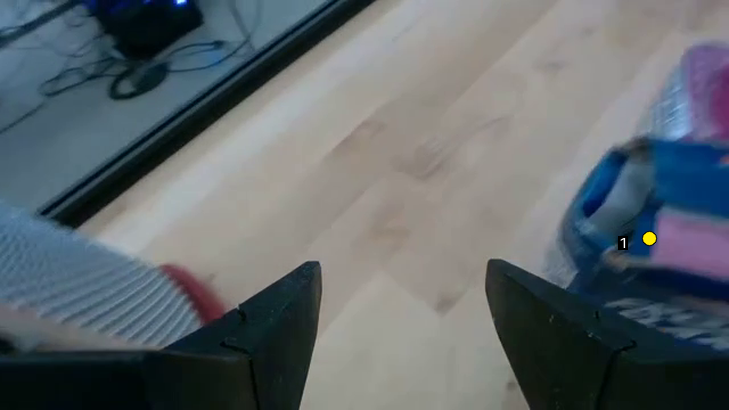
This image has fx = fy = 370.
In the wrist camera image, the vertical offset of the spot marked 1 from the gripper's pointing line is 2.0 centimeters up.
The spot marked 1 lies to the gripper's right.
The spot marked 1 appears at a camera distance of 8.3 centimeters.
